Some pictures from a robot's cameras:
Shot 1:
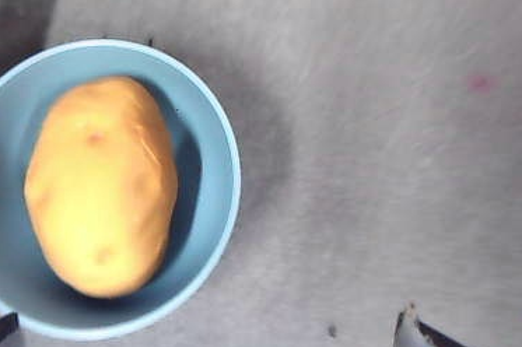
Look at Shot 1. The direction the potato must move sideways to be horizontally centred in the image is right.
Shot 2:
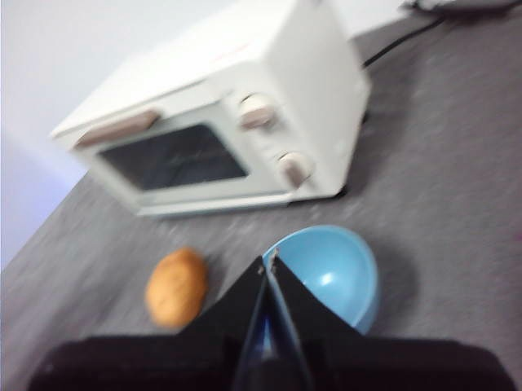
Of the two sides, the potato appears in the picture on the left.
